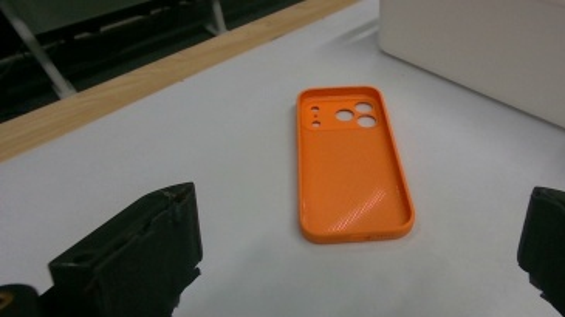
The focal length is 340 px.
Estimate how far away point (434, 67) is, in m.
0.33
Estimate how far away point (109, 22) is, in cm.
172.9
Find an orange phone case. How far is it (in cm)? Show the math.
Pixel: (352, 166)
Edge pixels: (298, 167), (400, 161)
Size in the image = √((400 − 298)² + (167 − 161)²) = 102 px
True size ≈ 7.7 cm
Distance from the camera = focal length × true size ÷ size in the image = 340 × 7.7 ÷ 102 = 25.7 cm
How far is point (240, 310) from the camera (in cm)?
18.7
